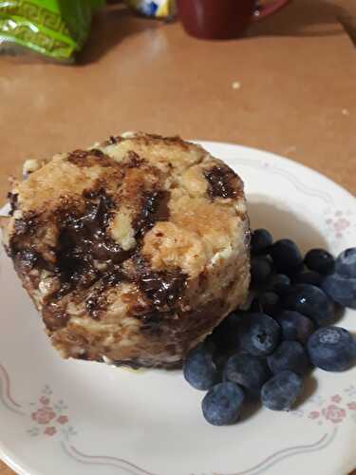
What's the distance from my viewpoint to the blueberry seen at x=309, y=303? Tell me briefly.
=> The estimated depth of the blueberry seen at x=309, y=303 from the camera is 27.7 cm.
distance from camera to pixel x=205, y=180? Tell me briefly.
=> Pixel x=205, y=180 has a depth from the camera of 28.0 cm.
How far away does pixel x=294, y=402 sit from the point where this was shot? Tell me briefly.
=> Pixel x=294, y=402 lies at roughly 25.5 cm from the camera.
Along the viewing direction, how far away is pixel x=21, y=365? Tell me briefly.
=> From the viewpoint of this photo, pixel x=21, y=365 is 26.9 cm away.
